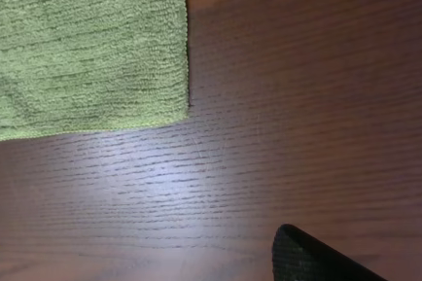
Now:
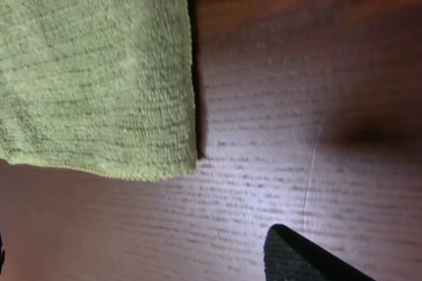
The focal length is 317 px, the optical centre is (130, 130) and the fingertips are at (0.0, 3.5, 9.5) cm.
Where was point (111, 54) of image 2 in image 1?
[116, 35]
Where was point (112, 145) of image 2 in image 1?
[126, 104]
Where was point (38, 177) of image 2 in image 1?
[17, 152]
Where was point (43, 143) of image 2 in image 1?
[35, 116]
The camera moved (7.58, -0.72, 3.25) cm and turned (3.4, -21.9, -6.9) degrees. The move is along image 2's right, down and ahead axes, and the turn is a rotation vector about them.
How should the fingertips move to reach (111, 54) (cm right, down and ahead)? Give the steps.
Match in image 1: (116, 35)
Lens distortion: small
With the camera's turn undone = (116, 35) rotated by (-3.4, 21.9, 6.9) degrees = (252, 56)
Disparity in x = 252 − 111 = 141 px
Pixels from centre = 252 − 130 = 122 px
Depth = (focal length × move right − pixels from centre × move ahead) / disparity = (317 × 7.58 − 122 × 3.25) / 141 = (2402.86 − 396.5) / 141 = 2006.36 / 141 = 14.2 cm
Right of the camera = (x − centre x) × depth / focal length = (111 − 130) × 14.2 / 317 = -0.9 cm
Down from the camera = (y − centre y) × depth / focal length = (54 − 130) × 14.2 / 317 = -3.4 cm
From the fingertips = (right, down, depth) − fingertips = (-0.9, -3.4, 14.2) − (0.0, 3.5, 9.5) = (-0.9, -6.9, 4.7) cm
Is that point where the fingertips would close? no
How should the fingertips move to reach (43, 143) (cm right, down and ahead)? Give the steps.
Match in image 1: (35, 116)
Lens distortion: small
With the camera's turn undone = (35, 116) rotated by (-3.4, 21.9, 6.9) degrees = (160, 131)
Disparity in x = 160 − 43 = 117 px
Pixels from centre = 160 − 130 = 30 px
Depth = (focal length × move right − pixels from centre × move ahead) / disparity = (317 × 7.58 − 30 × 3.25) / 117 = (2402.86 − 97.5) / 117 = 2305.36 / 117 = 19.7 cm
Right of the camera = (x − centre x) × depth / focal length = (43 − 130) × 19.7 / 317 = -5.4 cm
Down from the camera = (y − centre y) × depth / focal length = (143 − 130) × 19.7 / 317 = 0.8 cm
From the fingertips = (right, down, depth) − fingertips = (-5.4, 0.8, 19.7) − (0.0, 3.5, 9.5) = (-5.4, -2.7, 10.2) cm
Is that point where the fingertips would close? no
